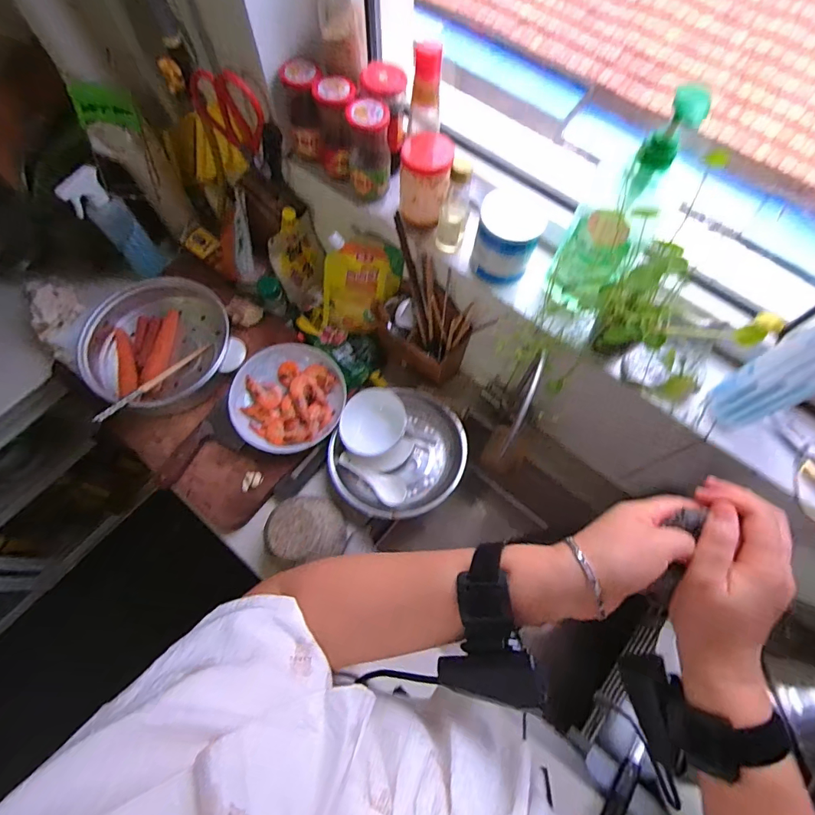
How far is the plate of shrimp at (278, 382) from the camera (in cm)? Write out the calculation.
Endpoints: (228, 399), (346, 399)
Physical span ≈ 21.4 cm
Apparent span = 346 − 228 = 118 px
Focal length ≈ 430 px
Distance = focal length × physical span / apparent span = 430 × 21.4 / 118 = 78.0 cm
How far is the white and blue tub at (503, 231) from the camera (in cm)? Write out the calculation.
Endpoints: (523, 198), (483, 281)
Physical span ≈ 12.7 cm
Apparent span = √((523 − 483)² + (281 − 198)²) = 92 px
Distance = focal length × physical span / apparent span = 430 × 12.7 / 92 = 59.4 cm
